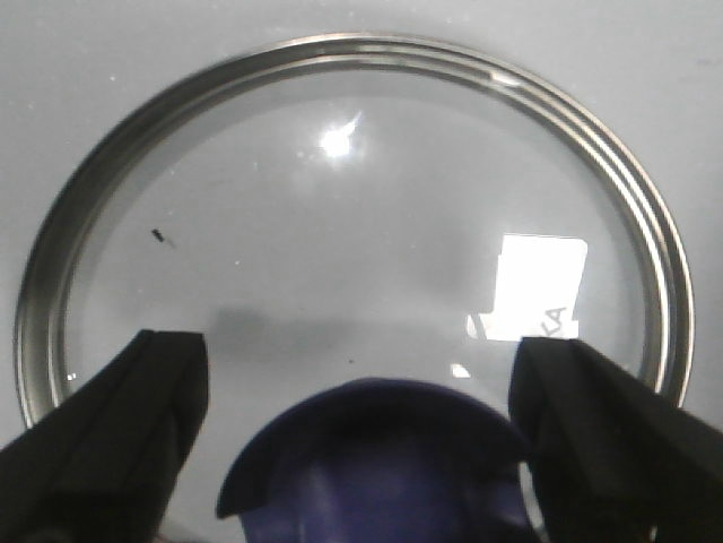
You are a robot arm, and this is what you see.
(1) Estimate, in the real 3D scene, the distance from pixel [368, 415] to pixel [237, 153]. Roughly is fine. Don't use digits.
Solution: Seven centimetres
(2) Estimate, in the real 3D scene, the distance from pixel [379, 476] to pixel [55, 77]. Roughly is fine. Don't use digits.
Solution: Eleven centimetres
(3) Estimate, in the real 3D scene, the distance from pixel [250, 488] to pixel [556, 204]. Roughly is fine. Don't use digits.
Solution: Ten centimetres
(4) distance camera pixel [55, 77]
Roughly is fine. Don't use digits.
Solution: Thirteen centimetres
